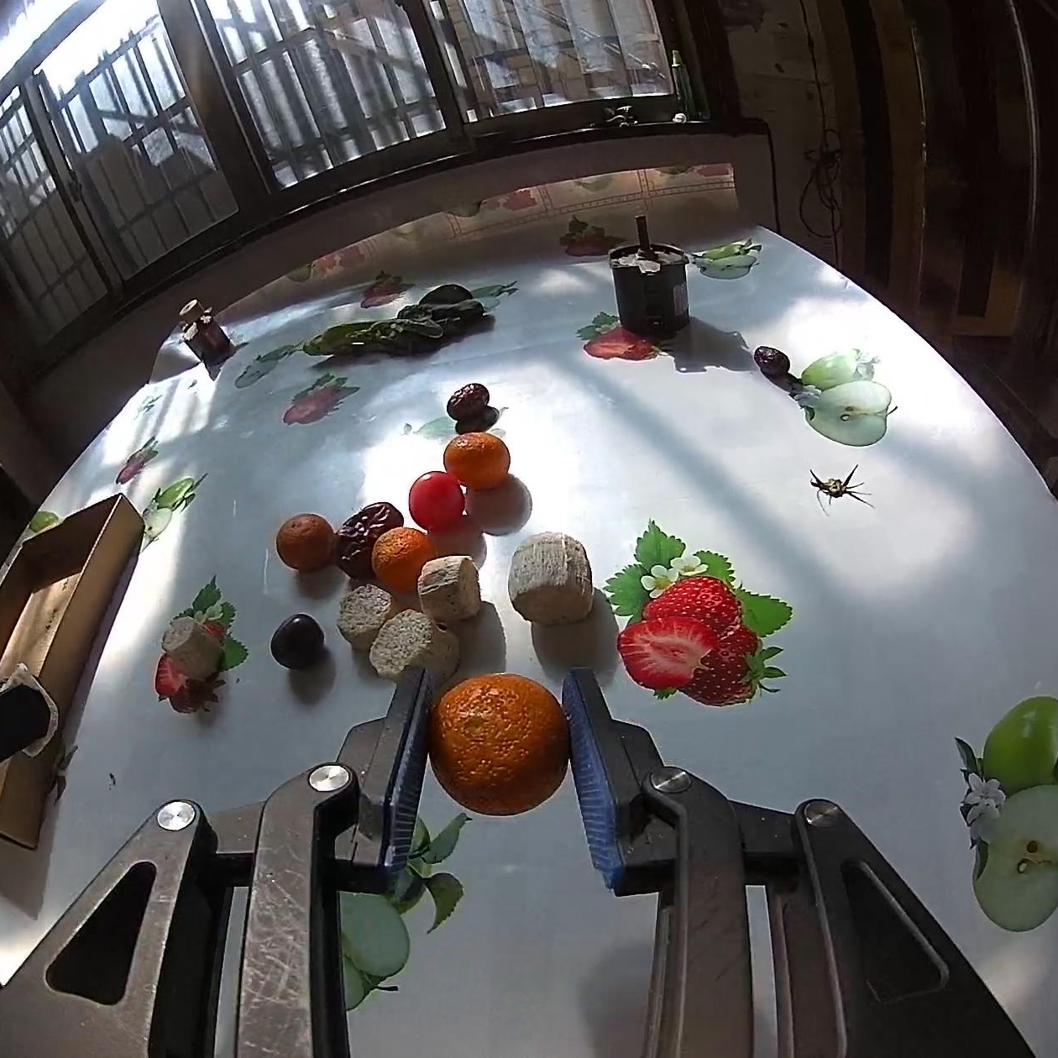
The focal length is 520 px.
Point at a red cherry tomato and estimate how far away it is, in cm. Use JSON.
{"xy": [436, 500], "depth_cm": 25.3}
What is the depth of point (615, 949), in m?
0.123
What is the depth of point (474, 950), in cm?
13.2
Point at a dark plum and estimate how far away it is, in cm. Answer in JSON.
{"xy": [297, 641], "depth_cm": 22.3}
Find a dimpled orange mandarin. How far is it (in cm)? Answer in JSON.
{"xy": [499, 744], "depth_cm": 10.0}
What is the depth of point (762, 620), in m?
0.186
